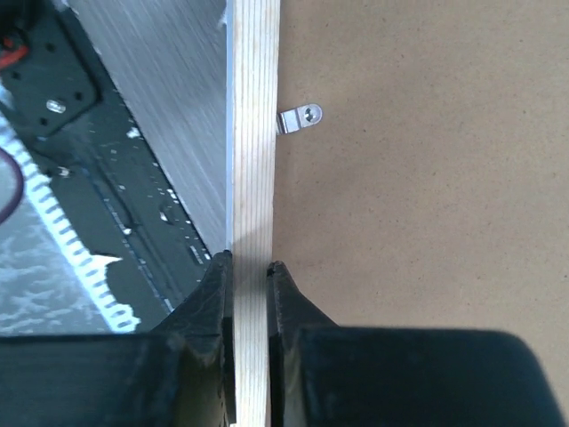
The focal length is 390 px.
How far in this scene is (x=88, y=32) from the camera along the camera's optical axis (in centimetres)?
28.0

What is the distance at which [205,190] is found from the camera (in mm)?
298

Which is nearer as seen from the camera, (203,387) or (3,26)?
(203,387)

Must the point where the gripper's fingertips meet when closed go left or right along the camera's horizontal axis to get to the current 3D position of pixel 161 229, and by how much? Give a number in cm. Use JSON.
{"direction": "left", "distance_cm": 9.1}

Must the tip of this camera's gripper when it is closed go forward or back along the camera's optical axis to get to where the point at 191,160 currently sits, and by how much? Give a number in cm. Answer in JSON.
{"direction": "forward", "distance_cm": 14.4}

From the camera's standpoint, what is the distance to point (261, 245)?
0.141 meters

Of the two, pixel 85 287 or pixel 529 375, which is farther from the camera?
pixel 85 287

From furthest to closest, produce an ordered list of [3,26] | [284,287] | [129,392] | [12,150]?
[12,150] > [3,26] > [284,287] > [129,392]

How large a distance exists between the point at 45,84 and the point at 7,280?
0.196 m

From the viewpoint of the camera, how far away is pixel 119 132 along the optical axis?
297 mm

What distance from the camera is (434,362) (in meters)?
0.033

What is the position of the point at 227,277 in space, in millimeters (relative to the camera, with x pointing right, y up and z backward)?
(-18, -19, -116)

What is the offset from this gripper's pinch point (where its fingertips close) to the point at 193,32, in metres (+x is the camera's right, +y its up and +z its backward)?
(-0.053, 0.147, -0.119)

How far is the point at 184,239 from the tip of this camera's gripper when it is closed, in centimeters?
17.9

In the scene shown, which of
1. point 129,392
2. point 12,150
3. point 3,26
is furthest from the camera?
point 12,150

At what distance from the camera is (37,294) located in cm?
35.2

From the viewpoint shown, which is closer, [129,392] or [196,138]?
[129,392]

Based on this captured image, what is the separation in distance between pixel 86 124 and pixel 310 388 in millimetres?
324

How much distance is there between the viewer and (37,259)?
13.41 inches

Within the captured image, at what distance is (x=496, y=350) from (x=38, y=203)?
374mm

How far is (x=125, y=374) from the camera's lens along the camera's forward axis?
0.101 feet

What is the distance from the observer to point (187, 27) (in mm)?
267

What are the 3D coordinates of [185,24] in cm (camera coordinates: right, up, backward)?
(-7.0, 13.3, -26.7)

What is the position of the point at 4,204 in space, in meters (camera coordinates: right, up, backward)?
(-0.254, 0.009, -0.332)

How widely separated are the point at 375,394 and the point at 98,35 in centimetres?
32.4

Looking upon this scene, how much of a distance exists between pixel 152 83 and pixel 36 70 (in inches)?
3.76
